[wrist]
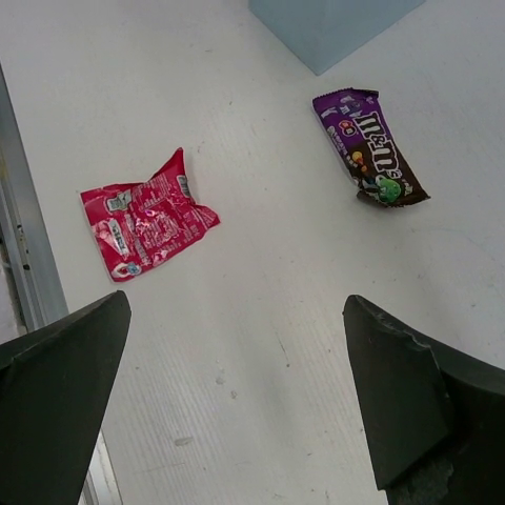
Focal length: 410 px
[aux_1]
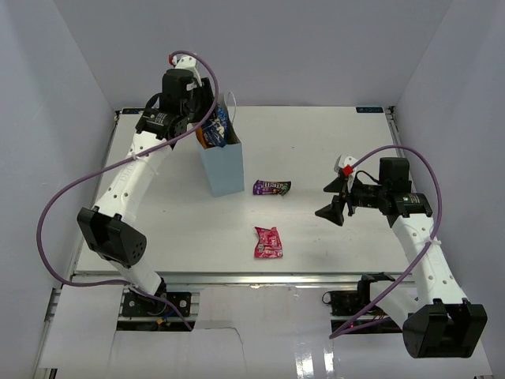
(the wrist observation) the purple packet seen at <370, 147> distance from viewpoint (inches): 13.7
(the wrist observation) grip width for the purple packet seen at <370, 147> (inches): 1.9
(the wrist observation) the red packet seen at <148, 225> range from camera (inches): 13.9
